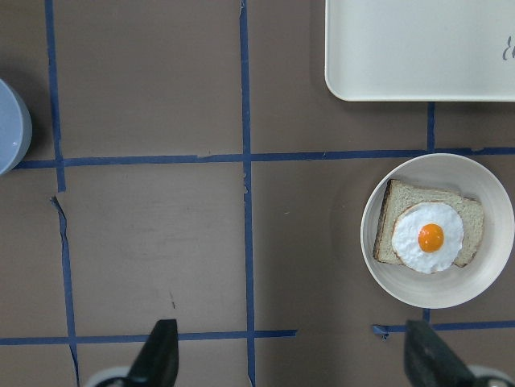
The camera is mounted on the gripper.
**If I add a logo on one half, which half keeps it off the plate seen at x=449, y=288, left or right?**
left

**Which way does the plate seen at x=449, y=288 travel if it's shoved outward, away from the photo's middle, right or left?**
right

